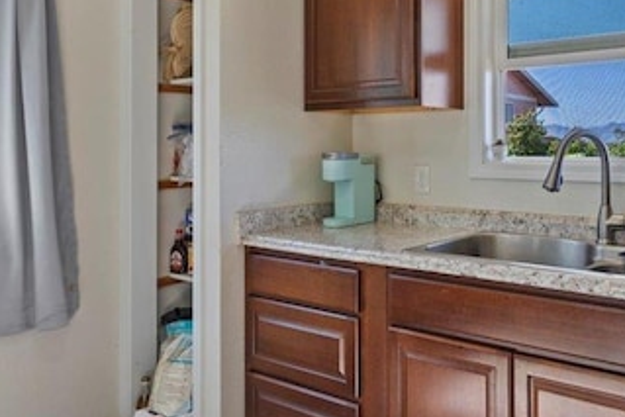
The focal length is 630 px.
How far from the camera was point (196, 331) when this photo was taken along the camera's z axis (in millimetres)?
2613

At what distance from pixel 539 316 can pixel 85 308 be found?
202cm

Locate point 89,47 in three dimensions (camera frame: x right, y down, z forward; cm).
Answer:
(-92, -69, 285)

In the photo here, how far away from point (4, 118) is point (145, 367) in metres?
1.22

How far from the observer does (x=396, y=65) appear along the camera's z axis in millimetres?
2307

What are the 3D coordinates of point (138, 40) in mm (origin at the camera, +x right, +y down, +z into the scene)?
(-738, -744, 2876)

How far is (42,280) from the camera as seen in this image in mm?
2729

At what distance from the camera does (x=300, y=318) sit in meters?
2.35

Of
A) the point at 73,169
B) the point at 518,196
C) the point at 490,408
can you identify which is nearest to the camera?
the point at 490,408

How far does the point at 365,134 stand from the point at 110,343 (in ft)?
4.73

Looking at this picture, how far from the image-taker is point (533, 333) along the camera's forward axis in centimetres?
167

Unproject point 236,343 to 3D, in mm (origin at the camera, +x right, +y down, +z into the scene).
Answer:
(-271, 510, 2584)

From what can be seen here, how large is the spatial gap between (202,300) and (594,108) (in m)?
1.67

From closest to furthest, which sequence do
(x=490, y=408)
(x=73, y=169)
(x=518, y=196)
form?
1. (x=490, y=408)
2. (x=518, y=196)
3. (x=73, y=169)

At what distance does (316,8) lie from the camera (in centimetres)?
259

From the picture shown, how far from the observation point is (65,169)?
2758mm

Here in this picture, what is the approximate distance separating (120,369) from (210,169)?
1.13m

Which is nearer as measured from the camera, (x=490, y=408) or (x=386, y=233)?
(x=490, y=408)

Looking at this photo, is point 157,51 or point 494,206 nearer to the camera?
point 494,206

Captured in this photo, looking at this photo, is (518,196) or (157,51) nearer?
(518,196)

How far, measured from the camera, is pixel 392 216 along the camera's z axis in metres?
2.78

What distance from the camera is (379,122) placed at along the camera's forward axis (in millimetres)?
2832

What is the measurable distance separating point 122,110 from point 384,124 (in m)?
1.15
